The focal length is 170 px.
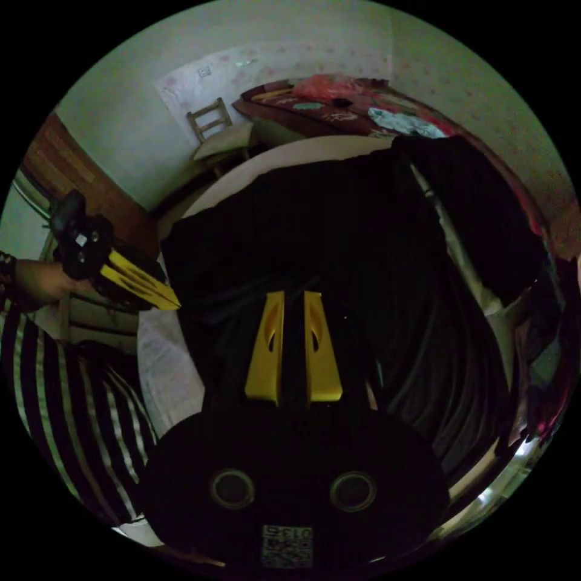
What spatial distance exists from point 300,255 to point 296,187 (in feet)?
0.601

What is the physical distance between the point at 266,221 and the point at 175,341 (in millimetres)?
308

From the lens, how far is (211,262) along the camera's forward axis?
31.4cm

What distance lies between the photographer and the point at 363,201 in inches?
12.40

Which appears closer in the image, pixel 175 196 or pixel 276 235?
pixel 276 235

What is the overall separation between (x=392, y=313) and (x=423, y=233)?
197 millimetres

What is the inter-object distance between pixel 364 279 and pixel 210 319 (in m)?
0.278

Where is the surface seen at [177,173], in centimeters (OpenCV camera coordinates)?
(-142.7, -152.3, 147.1)

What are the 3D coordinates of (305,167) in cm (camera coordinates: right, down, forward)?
(3.3, -33.7, 36.9)

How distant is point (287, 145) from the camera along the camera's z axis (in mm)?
421

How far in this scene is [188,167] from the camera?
1.482m

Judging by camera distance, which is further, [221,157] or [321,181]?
[221,157]

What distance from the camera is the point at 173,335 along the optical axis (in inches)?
11.53

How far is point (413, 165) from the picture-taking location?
25.8 cm

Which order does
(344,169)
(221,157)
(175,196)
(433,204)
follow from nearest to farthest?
(433,204), (344,169), (221,157), (175,196)

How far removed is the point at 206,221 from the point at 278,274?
0.234m

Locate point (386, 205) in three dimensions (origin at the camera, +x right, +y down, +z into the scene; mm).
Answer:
(205, -200, 306)

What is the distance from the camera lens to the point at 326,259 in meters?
0.289

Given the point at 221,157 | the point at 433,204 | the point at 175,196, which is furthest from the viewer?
the point at 175,196

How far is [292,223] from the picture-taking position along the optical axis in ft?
1.032

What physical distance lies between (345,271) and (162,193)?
2570 millimetres

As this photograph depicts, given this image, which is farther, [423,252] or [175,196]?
[175,196]

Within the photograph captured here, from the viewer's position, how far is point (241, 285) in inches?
11.43
